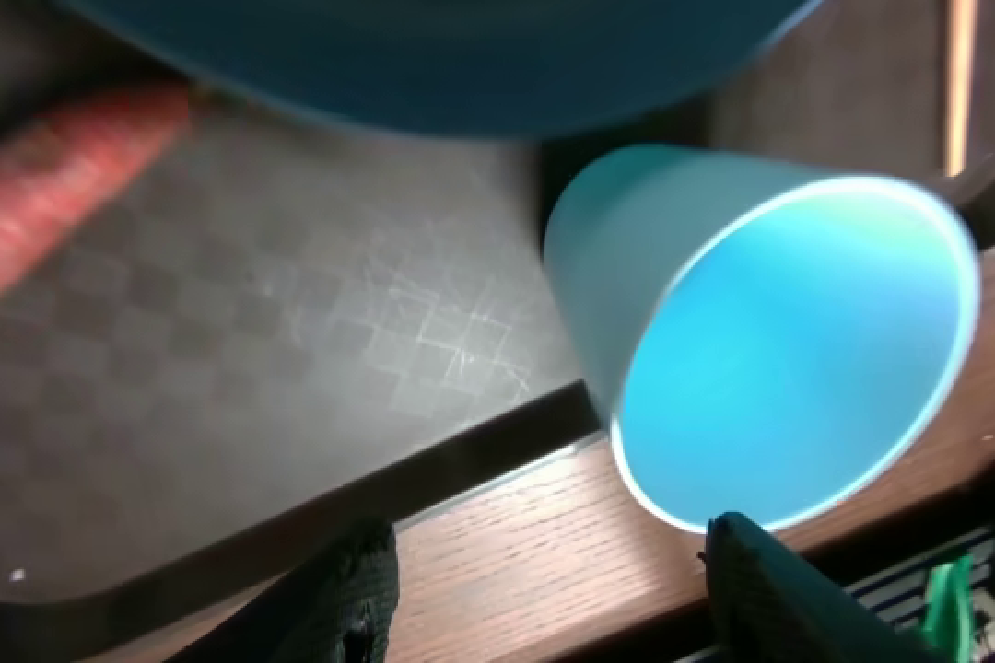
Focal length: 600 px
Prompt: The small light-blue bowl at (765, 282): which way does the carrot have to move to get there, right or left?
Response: Right.

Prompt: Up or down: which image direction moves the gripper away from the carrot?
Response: Down.

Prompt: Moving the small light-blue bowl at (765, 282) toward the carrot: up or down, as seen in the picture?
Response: Up.

